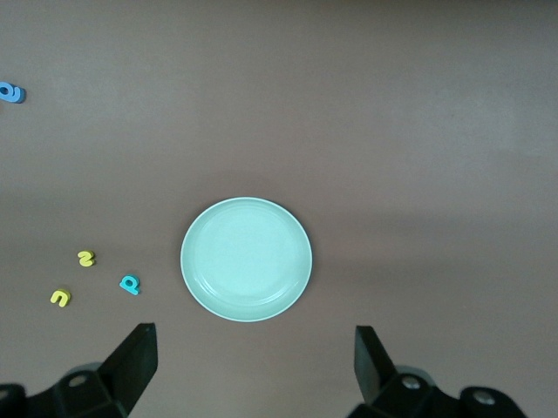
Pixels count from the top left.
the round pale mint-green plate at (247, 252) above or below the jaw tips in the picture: above
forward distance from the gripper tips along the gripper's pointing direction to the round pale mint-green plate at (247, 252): 0.363 m
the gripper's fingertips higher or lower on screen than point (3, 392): higher
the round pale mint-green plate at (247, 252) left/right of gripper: left
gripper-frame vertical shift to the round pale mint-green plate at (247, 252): down: 0.048 m
